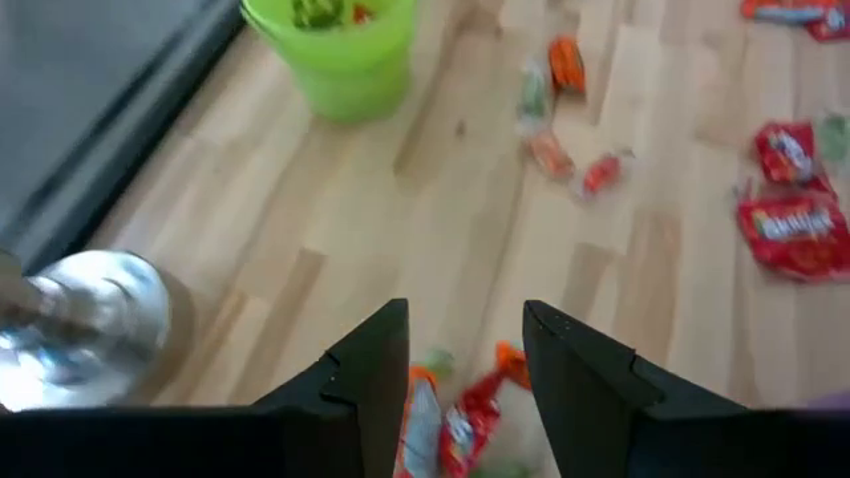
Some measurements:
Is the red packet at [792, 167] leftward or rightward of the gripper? right
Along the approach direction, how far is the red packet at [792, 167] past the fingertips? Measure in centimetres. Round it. 28
